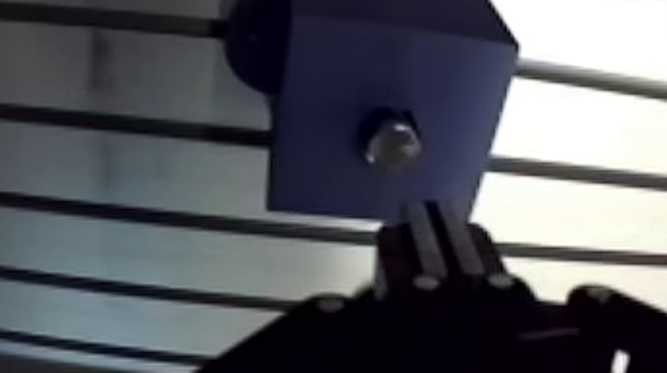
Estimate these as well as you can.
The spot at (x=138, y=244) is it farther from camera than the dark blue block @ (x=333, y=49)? yes
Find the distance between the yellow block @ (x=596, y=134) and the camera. This photo doesn't show any yellow block.
